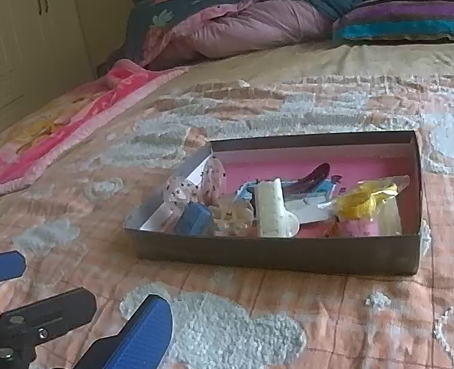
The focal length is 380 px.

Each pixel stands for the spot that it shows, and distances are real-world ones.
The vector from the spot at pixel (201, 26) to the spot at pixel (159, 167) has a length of 102.0 centimeters.
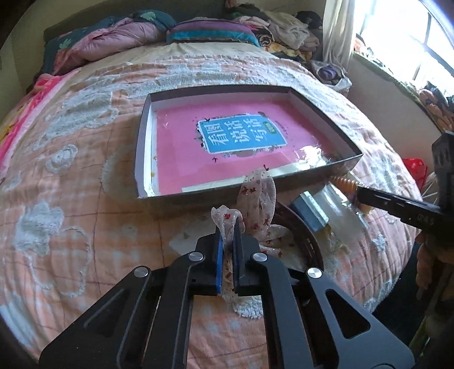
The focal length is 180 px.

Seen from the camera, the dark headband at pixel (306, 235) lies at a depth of 15.3 centimeters.
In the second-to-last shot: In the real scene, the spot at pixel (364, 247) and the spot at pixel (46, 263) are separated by 39.7 centimeters, point to point.
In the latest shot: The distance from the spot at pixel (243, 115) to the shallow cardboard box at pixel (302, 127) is 11.1 centimeters.
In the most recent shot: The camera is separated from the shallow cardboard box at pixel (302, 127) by 28.8 centimeters.
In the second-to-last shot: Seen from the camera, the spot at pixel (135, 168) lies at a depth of 64.7 centimeters.
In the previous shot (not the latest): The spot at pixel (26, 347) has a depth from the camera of 12.8 centimeters.
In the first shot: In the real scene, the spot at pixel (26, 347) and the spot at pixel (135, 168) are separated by 53.3 centimeters, point to point.
